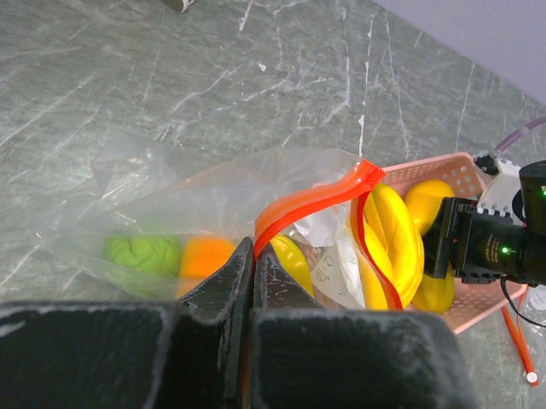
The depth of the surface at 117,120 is 37.9 centimeters.
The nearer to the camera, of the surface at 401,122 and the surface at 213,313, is the surface at 213,313.
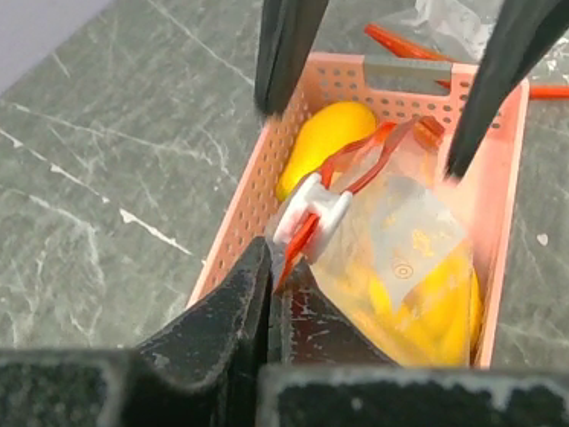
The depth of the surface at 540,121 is 55.9 centimeters.
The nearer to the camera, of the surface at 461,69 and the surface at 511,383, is the surface at 511,383.
